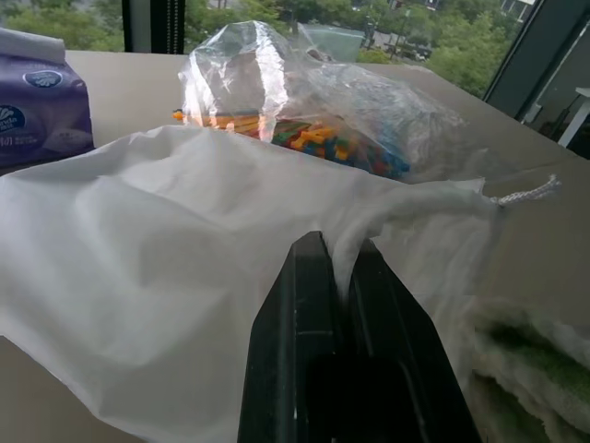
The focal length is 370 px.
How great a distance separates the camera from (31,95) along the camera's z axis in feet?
0.801

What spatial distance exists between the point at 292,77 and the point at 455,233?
31.7 cm

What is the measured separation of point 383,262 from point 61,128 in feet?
0.893

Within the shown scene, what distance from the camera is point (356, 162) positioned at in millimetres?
338

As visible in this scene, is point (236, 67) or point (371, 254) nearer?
point (371, 254)

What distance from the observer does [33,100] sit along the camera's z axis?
24.5 centimetres

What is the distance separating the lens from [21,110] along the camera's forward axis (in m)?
0.242

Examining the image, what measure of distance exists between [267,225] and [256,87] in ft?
0.876

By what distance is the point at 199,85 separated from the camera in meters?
0.349

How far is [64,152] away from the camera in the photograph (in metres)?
0.268

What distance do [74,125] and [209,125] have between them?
0.343 ft

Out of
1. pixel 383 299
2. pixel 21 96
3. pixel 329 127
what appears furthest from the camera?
pixel 329 127

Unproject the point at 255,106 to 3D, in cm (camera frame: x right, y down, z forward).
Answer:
(-3.5, -10.9, 34.2)

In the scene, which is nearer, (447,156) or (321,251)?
(321,251)

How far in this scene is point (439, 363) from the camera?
0.060 m

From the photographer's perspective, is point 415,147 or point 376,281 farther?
point 415,147

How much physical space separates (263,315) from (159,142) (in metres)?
0.190

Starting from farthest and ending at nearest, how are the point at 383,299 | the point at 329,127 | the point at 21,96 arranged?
the point at 329,127 → the point at 21,96 → the point at 383,299

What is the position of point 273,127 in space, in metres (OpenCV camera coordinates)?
(-0.018, -0.084, 0.324)

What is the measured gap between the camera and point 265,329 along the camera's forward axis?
6.4 centimetres

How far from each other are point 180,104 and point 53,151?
16.2cm

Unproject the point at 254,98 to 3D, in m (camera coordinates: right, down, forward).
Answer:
(-0.037, -0.119, 0.348)

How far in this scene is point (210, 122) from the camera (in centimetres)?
32.4
